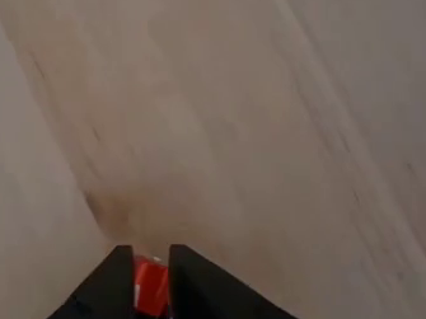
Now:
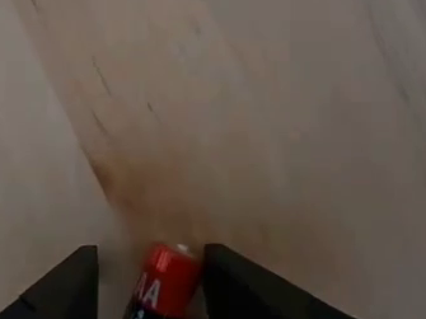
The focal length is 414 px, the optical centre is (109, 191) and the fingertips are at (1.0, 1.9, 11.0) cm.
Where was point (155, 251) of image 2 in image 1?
[137, 262]
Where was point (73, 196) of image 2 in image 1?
[70, 222]
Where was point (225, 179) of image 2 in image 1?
[193, 207]
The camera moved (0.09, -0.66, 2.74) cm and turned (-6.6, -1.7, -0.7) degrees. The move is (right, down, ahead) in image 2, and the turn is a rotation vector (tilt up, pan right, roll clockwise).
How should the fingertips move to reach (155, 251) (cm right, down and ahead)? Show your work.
Match in image 1: (137, 262)
Lens distortion: small
Without the rotation = (137, 262) rotated by (6.6, 1.7, 0.7) degrees = (148, 214)
Disparity in y = 214 - 251 = -37 px
Pixels from centre = 214 - 191 = 23 px
Depth = (focal length * move down - pixels from centre * move ahead) / disparity = (414 * (-0.66) - 23 * 2.74) / (-37) = (-273.24 - 63.02) / (-37) = -336.26 / (-37) = 9.1 cm
Right of the camera = (x - centre x) * depth / focal length = (155 - 109) * 9.1 / 414 = 1.0 cm
Down from the camera = (y - centre y) * depth / focal length = (251 - 191) * 9.1 / 414 = 1.3 cm
Offset = (right, down, depth) - fingertips = (1.0, 1.3, 9.1) - (1.0, 1.9, 11.0) = (0.0, -0.6, -1.9) cm
If I closed now, would that point be between the fingertips? maybe
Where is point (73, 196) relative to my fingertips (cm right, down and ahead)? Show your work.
Match in image 1: (70, 222)
Lens distortion: small
Without the rotation = (70, 222) rotated by (6.6, 1.7, 0.7) degrees = (82, 174)
Disparity in y = 174 - 196 = -22 px
Pixels from centre = 174 - 191 = -17 px
Depth = (focal length * move down - pixels from centre * move ahead) / disparity = (414 * (-0.66) - (-17) * 2.74) / (-22) = (-273.24 - (-46.58)) / (-22) = -226.66 / (-22) = 10.3 cm
Right of the camera = (x - centre x) * depth / focal length = (73 - 109) * 10.3 / 414 = -0.9 cm
Down from the camera = (y - centre y) * depth / focal length = (196 - 191) * 10.3 / 414 = 0.1 cm
Offset = (right, down, depth) - fingertips = (-0.9, 0.1, 10.3) - (1.0, 1.9, 11.0) = (-1.9, -1.8, -0.7) cm
If I closed now, would that point be between the fingertips? no
